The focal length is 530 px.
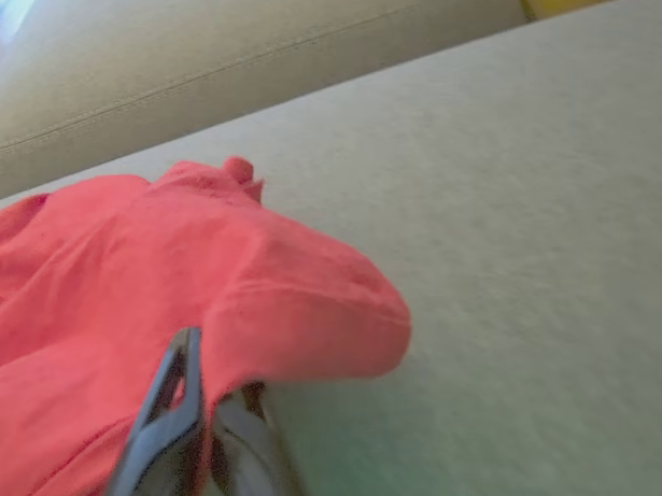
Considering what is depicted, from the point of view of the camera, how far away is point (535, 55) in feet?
0.936

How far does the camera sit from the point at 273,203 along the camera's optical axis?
246 millimetres

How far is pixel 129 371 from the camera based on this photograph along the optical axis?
12.5 centimetres

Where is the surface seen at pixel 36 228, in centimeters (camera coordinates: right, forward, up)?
(-14.4, 24.3, 1.0)

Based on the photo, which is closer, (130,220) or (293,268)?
(293,268)

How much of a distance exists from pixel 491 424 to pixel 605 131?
0.433 ft

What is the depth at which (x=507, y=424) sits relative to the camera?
0.163 meters

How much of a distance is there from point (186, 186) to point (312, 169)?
9.5 cm

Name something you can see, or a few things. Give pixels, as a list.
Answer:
- red hem (327, 339)

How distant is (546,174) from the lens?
22.4cm

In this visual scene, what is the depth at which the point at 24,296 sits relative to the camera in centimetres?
16.0

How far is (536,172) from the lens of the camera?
0.740ft

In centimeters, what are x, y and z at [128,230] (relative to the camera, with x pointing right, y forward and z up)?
(-5.8, 15.0, 0.5)

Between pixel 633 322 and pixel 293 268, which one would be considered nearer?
pixel 293 268

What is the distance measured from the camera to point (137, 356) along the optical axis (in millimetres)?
127

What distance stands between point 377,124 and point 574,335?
5.32 inches

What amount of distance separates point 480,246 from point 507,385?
0.053 metres

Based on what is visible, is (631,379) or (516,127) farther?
(516,127)
